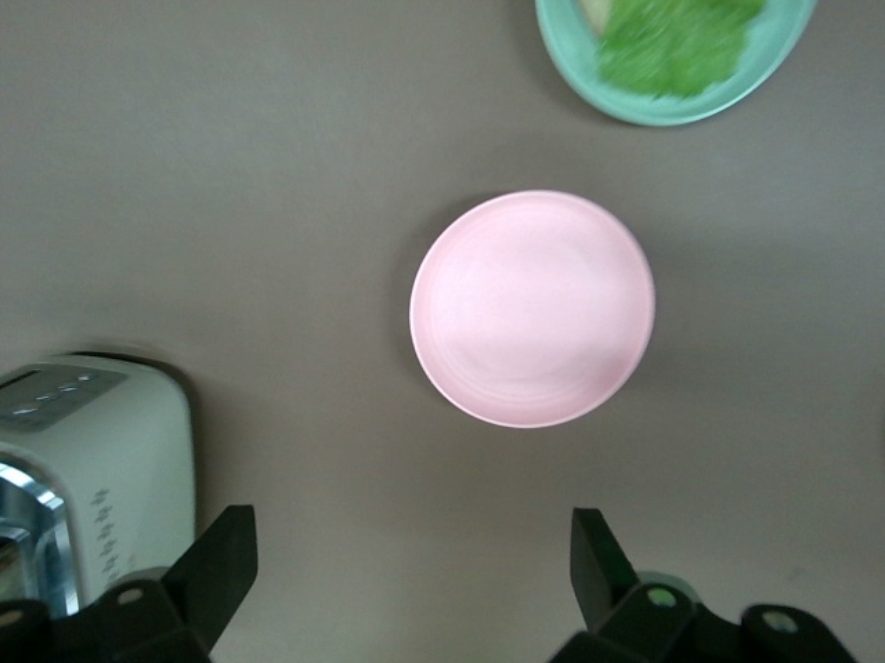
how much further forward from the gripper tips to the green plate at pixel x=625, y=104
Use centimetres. 26.2 centimetres
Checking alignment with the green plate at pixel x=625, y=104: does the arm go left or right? right
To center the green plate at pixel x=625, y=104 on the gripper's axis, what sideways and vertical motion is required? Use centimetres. 14.6 centimetres right; 21.8 centimetres up
